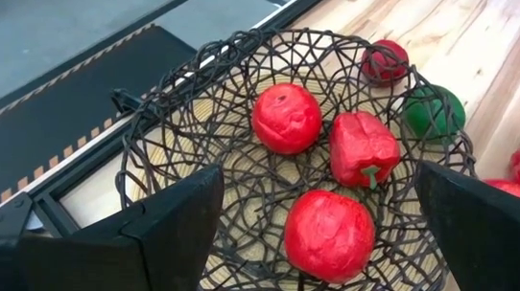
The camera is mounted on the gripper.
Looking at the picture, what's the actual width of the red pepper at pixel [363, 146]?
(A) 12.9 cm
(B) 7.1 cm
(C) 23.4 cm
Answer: (B)
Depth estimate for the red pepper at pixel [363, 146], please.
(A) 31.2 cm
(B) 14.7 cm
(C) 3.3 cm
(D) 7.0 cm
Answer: (A)
